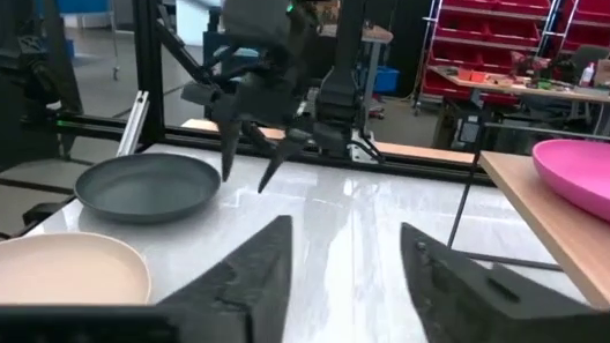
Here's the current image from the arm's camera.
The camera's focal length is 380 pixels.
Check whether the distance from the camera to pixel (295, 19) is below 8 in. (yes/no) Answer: No.
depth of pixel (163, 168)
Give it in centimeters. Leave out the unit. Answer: 60.1
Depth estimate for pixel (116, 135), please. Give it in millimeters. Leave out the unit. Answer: 724
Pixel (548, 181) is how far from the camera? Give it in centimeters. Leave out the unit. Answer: 33.6
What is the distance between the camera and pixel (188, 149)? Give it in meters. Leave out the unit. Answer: 0.708
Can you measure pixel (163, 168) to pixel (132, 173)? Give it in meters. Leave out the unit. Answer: 0.047
